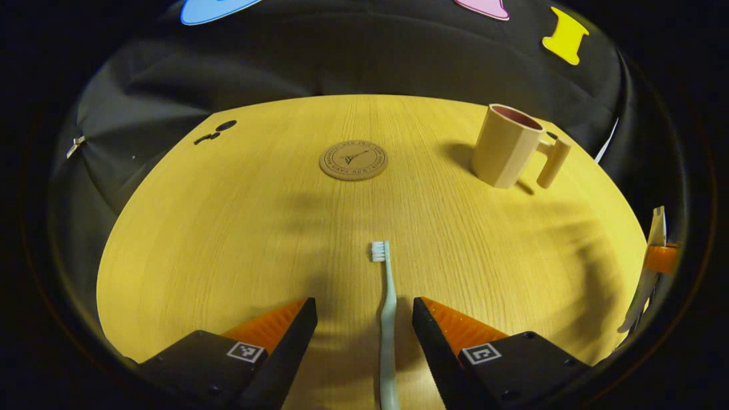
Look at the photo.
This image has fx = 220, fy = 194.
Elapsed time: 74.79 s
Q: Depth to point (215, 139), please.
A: about 345 mm
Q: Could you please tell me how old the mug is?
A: The photo can't show its age.
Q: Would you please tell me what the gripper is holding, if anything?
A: Nothing; it appears open.
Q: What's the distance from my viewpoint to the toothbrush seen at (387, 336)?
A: about 135 mm
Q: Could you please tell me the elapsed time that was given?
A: The elapsed time given is 74.79 s.
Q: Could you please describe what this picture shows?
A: A wide-angle view of a light wooden table with a pale toothbrush, a round coaster and a beige mug on it, dark fabric behind, and black and orange gripper fingers in the foreground.
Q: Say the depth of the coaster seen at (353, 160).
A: about 283 mm
